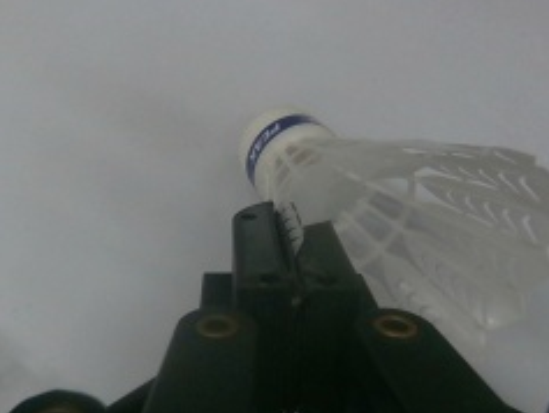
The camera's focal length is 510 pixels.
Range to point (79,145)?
16.8 cm.
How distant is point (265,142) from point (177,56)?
Roughly 7.9 cm.
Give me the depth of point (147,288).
Around 14.7 cm.
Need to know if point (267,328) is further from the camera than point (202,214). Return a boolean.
false
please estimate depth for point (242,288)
Approximately 7.8 cm.
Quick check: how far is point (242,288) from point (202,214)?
Around 8.4 cm, point to point.
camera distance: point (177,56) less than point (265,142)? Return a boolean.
false
